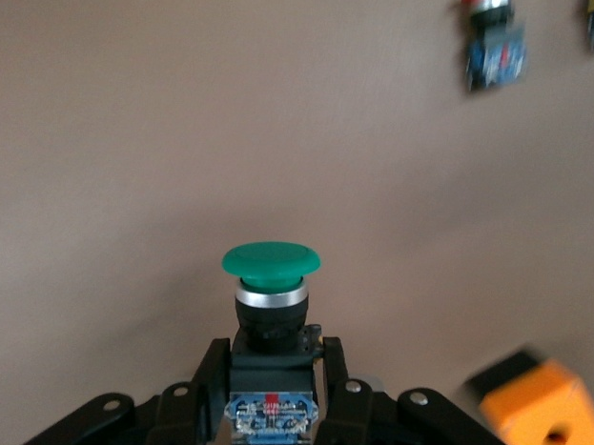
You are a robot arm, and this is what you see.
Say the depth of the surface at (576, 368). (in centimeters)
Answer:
36.5 centimeters
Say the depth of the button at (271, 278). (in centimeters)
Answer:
13.9 centimeters
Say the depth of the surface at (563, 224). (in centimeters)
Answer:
33.9 centimeters
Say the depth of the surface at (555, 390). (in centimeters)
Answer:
30.7 centimeters
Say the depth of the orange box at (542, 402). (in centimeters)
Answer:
30.5 centimeters
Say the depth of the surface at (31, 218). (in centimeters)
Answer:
31.6 centimeters
